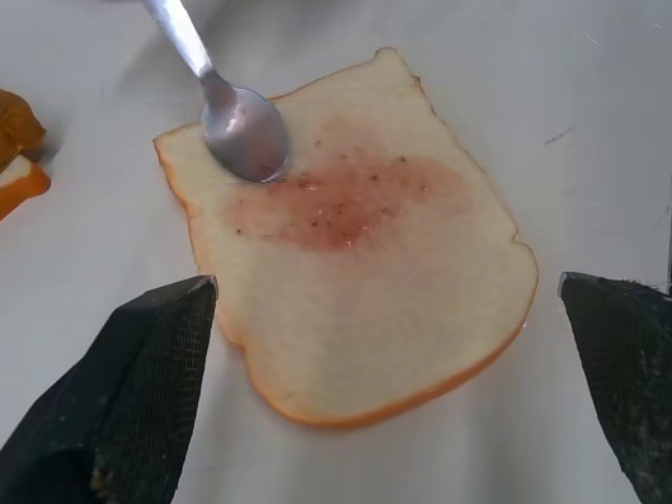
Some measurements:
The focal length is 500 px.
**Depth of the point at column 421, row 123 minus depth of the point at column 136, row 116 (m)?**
That's about -0.037 m.

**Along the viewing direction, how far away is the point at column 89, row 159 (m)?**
Roughly 0.217 m from the viewpoint.

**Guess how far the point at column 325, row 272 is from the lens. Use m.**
It's roughly 0.167 m from the lens.

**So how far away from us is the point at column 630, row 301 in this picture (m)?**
Close to 0.077 m.

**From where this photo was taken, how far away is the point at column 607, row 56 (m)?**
Roughly 0.216 m.

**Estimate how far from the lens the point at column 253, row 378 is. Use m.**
It's 0.153 m away.

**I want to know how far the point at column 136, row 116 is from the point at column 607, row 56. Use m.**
0.211 m or so.

